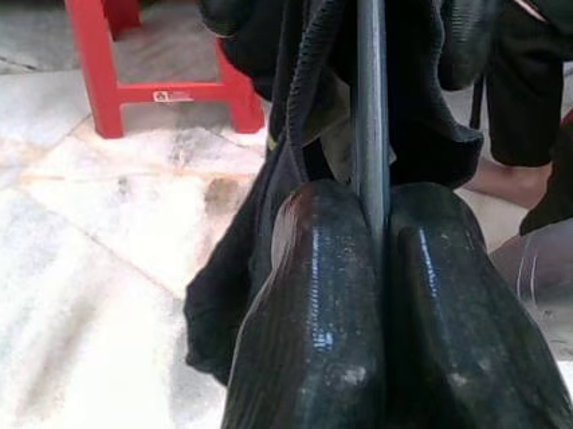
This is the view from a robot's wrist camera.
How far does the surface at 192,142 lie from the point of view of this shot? Approx. 1104 millimetres
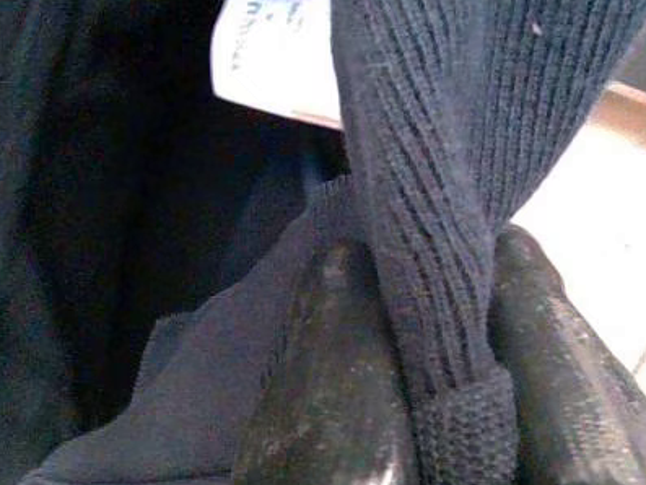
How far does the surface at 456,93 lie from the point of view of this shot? Approx. 68 millimetres
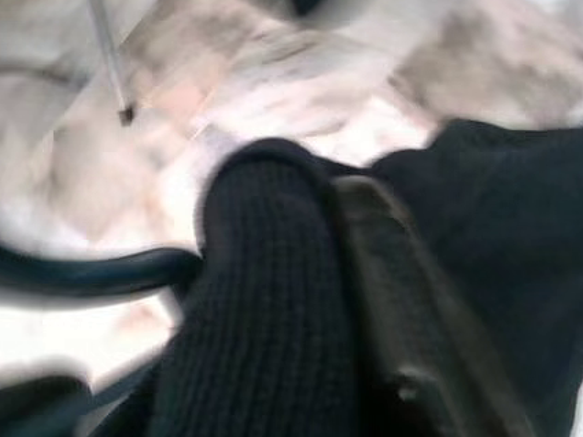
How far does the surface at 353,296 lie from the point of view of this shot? Approx. 63 millimetres
